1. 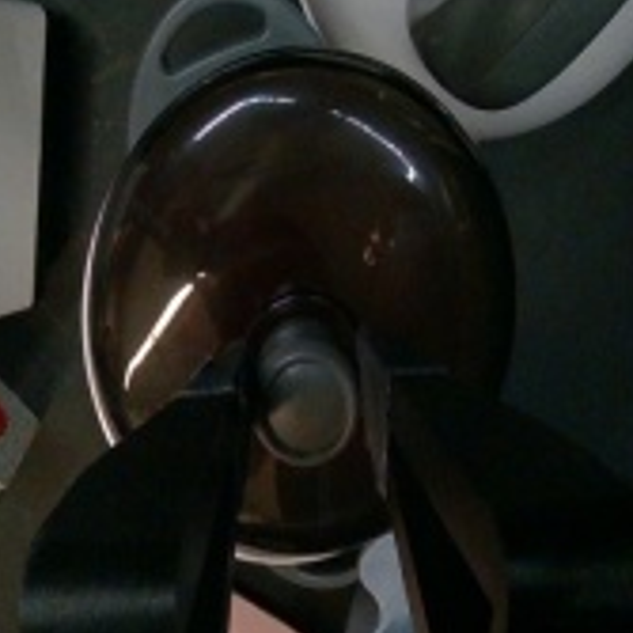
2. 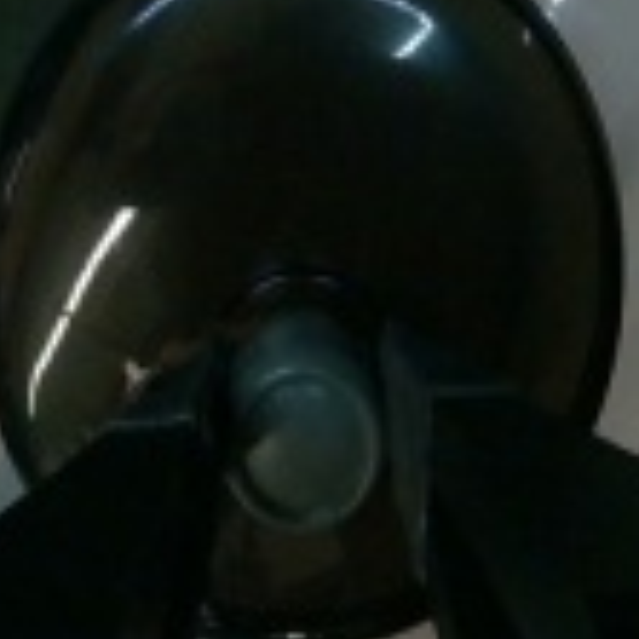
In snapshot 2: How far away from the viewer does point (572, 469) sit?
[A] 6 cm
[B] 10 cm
B
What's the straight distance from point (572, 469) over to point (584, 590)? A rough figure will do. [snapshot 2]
2 cm
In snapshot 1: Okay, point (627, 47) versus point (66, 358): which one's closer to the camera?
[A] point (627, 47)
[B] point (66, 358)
A
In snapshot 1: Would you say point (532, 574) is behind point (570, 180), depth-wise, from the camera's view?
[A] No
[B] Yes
A
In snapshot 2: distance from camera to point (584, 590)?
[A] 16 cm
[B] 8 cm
B
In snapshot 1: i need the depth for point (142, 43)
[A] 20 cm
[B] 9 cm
A
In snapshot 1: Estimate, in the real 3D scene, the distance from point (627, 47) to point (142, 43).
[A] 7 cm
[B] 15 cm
B
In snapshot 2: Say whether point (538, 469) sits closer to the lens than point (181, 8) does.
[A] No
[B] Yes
B
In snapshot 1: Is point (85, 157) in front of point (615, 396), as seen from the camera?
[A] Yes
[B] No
A
